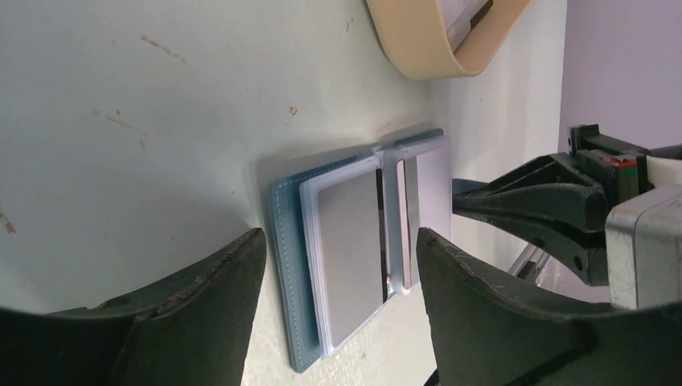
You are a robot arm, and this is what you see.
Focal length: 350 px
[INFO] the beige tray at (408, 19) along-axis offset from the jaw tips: 9.0 cm
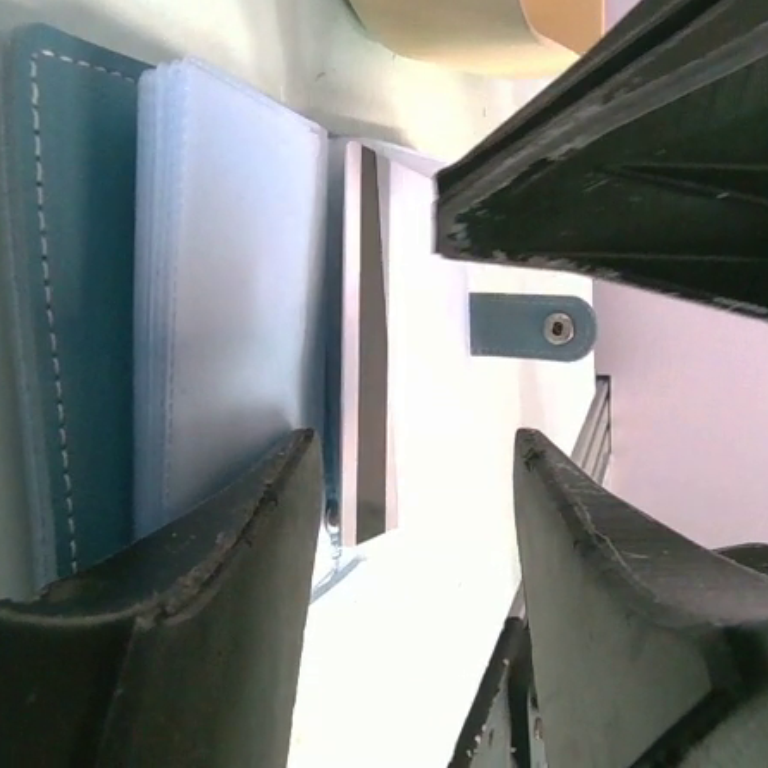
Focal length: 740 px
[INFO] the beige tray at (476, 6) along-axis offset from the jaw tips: 8.4 cm
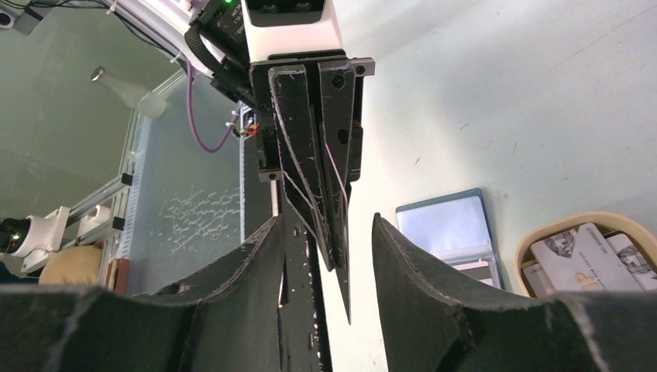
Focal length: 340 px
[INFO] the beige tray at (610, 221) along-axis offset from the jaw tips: 7.2 cm
